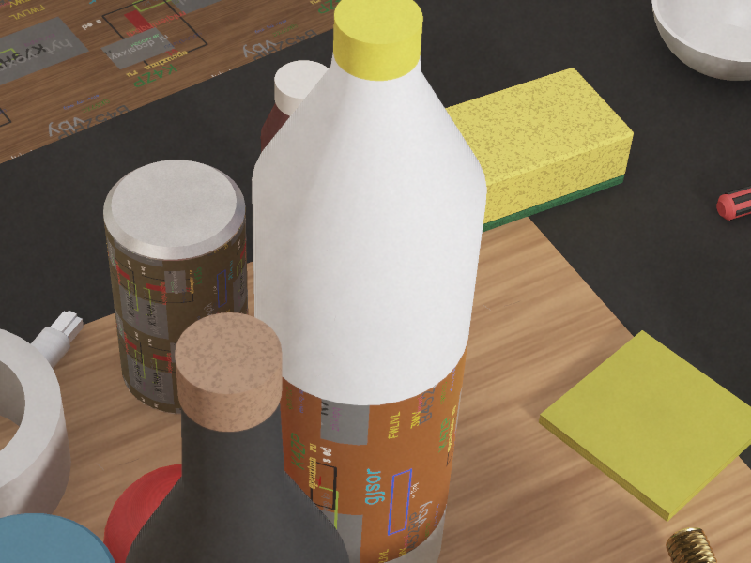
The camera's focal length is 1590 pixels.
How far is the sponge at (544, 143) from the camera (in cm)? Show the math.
Real size ≈ 7.6 cm
Edge pixels: (525, 82), (564, 203)
Size in the image = sqrt((564 - 525)^2 + (203 - 82)^2) = 127 px
Distance = focal length * real size / size in the image = 1590 * 7.6 / 127 = 95.1 cm
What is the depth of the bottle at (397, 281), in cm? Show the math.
Real size ≈ 8.5 cm
Edge pixels: (253, 281), (475, 281)
Size in the image = 475 - 253 = 222 px
Distance = focal length * real size / size in the image = 1590 * 8.5 / 222 = 60.9 cm
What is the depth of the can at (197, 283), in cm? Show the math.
Real size ≈ 6.4 cm
Edge pixels: (112, 294), (246, 278)
Size in the image = sqrt((246 - 112)^2 + (294 - 278)^2) = 135 px
Distance = focal length * real size / size in the image = 1590 * 6.4 / 135 = 75.4 cm
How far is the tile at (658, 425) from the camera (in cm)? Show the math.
Real size ≈ 8.4 cm
Edge pixels: (590, 373), (719, 472)
Size in the image = sqrt((719 - 590)^2 + (472 - 373)^2) = 163 px
Distance = focal length * real size / size in the image = 1590 * 8.4 / 163 = 81.9 cm
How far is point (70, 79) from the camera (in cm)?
242.7
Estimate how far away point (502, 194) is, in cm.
89.2
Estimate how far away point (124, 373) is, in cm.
81.0
